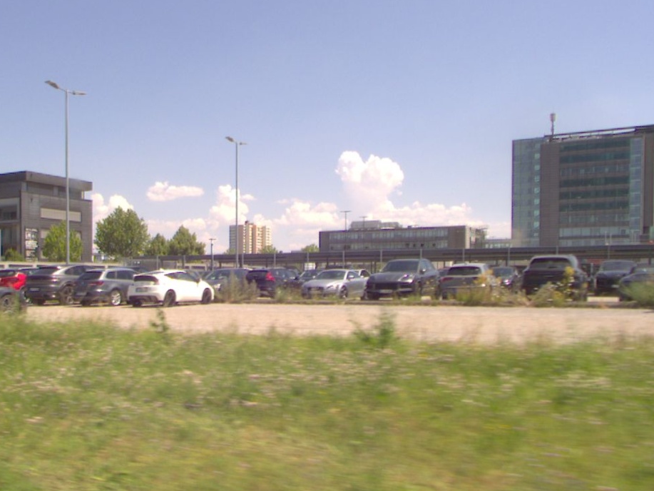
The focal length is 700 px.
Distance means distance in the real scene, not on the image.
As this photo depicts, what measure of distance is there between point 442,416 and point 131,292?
2059 centimetres

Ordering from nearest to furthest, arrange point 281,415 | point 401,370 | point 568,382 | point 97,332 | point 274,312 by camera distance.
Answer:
point 281,415
point 568,382
point 401,370
point 97,332
point 274,312

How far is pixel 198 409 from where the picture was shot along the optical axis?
658cm

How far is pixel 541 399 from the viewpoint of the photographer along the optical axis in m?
6.69

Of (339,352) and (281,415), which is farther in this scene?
(339,352)

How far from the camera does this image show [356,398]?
6866mm

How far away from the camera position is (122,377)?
26.5 feet

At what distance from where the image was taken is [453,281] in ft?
87.4

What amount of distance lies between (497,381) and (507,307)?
654 inches

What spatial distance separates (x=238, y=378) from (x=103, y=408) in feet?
4.61

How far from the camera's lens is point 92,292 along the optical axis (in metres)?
25.7

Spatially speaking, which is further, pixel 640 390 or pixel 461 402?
pixel 640 390

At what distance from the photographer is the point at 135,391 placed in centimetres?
754

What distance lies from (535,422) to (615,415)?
25.2 inches

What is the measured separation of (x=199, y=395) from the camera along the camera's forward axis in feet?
22.4

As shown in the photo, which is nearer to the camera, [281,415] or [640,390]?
[281,415]

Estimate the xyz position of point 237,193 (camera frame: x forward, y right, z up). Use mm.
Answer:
(49206, -6398, 3497)

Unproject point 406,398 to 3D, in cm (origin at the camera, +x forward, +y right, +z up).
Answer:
(699, 76, -145)

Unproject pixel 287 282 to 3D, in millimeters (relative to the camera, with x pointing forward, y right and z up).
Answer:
(27933, -1598, -1414)

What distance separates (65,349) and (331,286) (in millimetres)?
19580

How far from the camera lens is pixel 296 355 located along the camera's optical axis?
356 inches

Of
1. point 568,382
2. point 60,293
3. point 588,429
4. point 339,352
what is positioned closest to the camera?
point 588,429

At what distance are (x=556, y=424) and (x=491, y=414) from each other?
1.84ft
